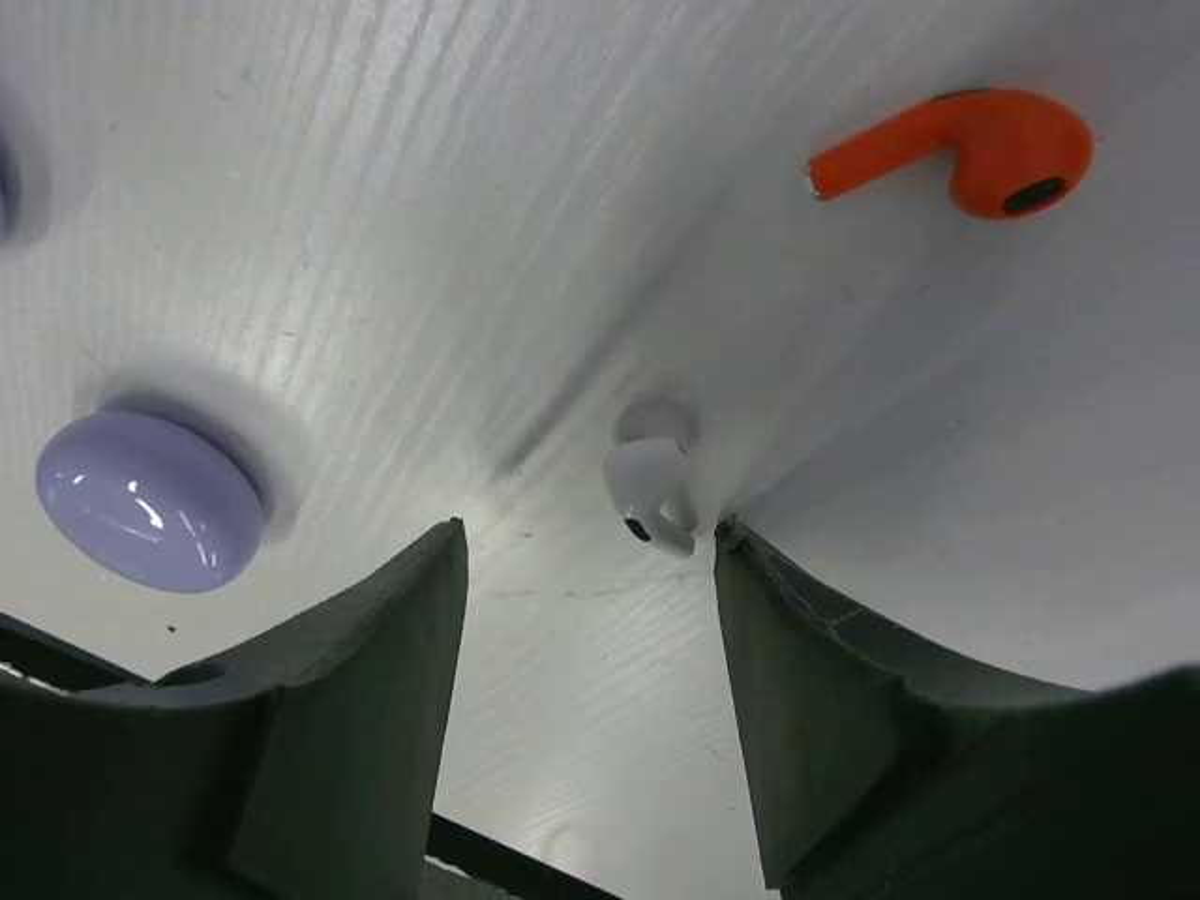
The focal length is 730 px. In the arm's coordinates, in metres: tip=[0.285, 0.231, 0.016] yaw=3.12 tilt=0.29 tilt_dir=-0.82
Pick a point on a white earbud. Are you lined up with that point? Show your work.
White earbud: at (651, 492)
Going straight down, the gripper lands at: (597, 514)
Gap right in the picture: about 0.013 m
Gap up in the picture: about 0.016 m
Picture right, in the arm's axes = (cos(yaw), sin(yaw)) = (cos(3.12), sin(3.12)) = (-1.000, 0.022)
Picture up, in the arm's axes = (-sin(yaw), cos(yaw)) = (-0.022, -1.000)
Move = gap right * picture right + gap up * picture up = 0.013 * (-1.000, 0.022) + 0.016 * (-0.022, -1.000) = (-0.013, -0.016) m
Goal = tip + move = (0.285, 0.231) + (-0.013, -0.016) = (0.272, 0.215) m
Distance to move = sqrt((-0.013)^2 + (-0.016)^2) = 0.021 m
Lined up (within 0.02 m)? 0.021 >= 0.02, so no
